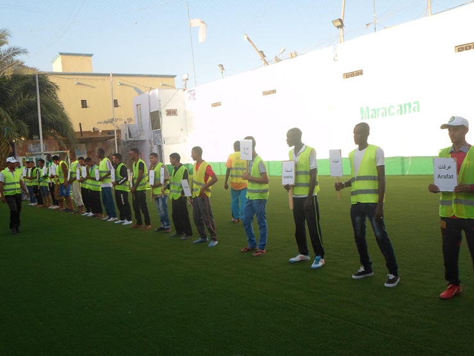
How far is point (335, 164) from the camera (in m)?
4.490
